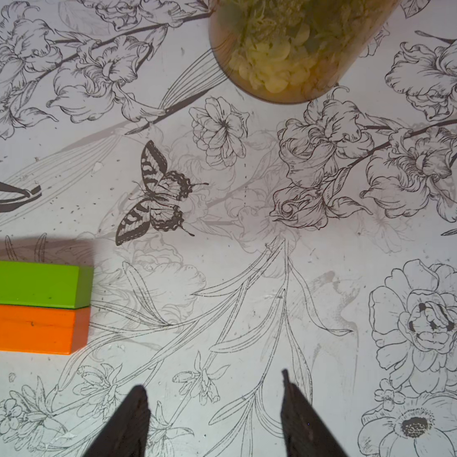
Operator: I need the approach-axis distance from the fingertips to the orange brick near <32, 329>. Report lengths in centimeters.
Robot: 8.9 centimeters.
Operator: In 3D, how far are the fingertips from the green brick near <29, 284>? Report lengths in centimeters.
Robot: 17.5 centimeters.
Operator: Exercise: find the lateral displacement from the fingertips to the orange brick near <32, 329>. Report lengths in centimeters.
Robot: 13.2 centimeters to the left.
